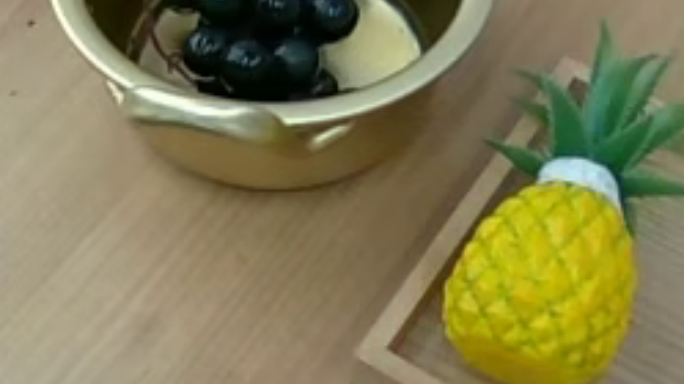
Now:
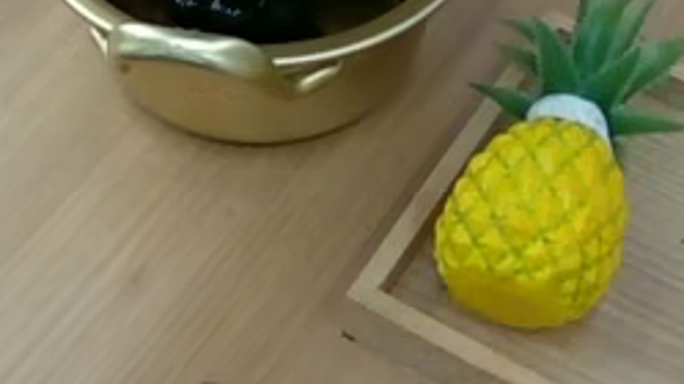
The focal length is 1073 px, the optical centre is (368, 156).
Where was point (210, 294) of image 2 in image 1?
[220, 344]
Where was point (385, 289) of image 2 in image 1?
[393, 348]
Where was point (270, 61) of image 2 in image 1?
[283, 123]
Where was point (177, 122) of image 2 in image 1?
[191, 166]
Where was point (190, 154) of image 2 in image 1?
[205, 199]
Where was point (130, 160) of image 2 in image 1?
[145, 204]
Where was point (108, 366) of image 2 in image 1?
out of view
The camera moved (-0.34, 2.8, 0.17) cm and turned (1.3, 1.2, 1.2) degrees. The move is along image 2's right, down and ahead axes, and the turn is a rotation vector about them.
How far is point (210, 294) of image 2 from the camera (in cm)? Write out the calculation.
Match in image 1: (220, 344)
Lens distortion: small
With the camera's turn undone = (220, 344) rotated by (-1.3, -1.2, -1.2) degrees = (201, 373)
Parallax in y = 373 - 294 = 79 px
Pixels from centre = 373 - 156 = 217 px
Depth = (focal length * move down - pixels from centre * move ahead) / parallax = (1073 * 2.8 - 217 * 0.17) / 79 = (3004.4 - 36.89) / 79 = 2967.51 / 79 = 37.6 cm
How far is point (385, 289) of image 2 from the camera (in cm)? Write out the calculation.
Match in image 1: (393, 348)
Lens distortion: small
With the camera's turn undone = (393, 348) rotated by (-1.3, -1.2, -1.2) degrees = (375, 373)
Parallax in y = 373 - 289 = 84 px
Pixels from centre = 373 - 156 = 217 px
Depth = (focal length * move down - pixels from centre * move ahead) / parallax = (1073 * 2.8 - 217 * 0.17) / 84 = (3004.4 - 36.89) / 84 = 2967.51 / 84 = 35.3 cm
